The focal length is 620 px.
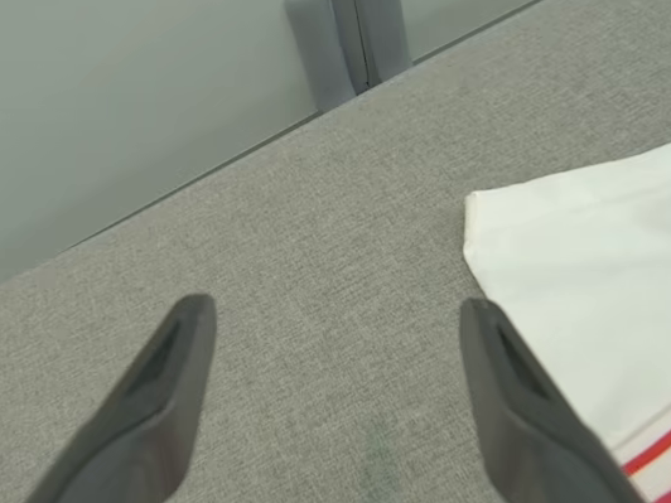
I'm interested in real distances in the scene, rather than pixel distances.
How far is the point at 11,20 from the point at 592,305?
17.58 inches

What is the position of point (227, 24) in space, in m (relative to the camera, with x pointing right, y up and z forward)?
(-0.094, 0.199, 0.542)

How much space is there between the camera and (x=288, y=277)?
0.258 m

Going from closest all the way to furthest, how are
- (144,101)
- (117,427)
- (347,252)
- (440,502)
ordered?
(117,427)
(440,502)
(347,252)
(144,101)

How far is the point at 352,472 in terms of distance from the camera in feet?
0.695

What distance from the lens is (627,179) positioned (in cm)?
25.0

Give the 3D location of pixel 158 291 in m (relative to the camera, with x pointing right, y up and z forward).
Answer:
(-0.078, -0.018, 0.268)

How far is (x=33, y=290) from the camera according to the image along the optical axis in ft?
0.935

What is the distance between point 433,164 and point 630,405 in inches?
5.00

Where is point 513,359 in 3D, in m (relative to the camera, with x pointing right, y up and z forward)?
(0.026, -0.016, 0.091)

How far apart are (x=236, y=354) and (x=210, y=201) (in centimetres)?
8.3

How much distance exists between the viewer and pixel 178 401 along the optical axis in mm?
82

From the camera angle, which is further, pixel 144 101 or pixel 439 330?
pixel 144 101

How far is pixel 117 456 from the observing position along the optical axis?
71 mm

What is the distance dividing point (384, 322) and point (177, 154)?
45.0cm

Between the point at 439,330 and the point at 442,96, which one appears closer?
the point at 439,330

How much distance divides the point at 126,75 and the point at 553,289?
434 mm

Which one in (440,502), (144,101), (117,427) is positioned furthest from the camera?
(144,101)

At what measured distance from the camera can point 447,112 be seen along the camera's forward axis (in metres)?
0.290

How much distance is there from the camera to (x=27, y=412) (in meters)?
0.250

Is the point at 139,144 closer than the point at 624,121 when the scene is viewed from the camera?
No

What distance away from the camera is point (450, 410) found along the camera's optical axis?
217 millimetres

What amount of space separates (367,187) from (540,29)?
4.82 inches
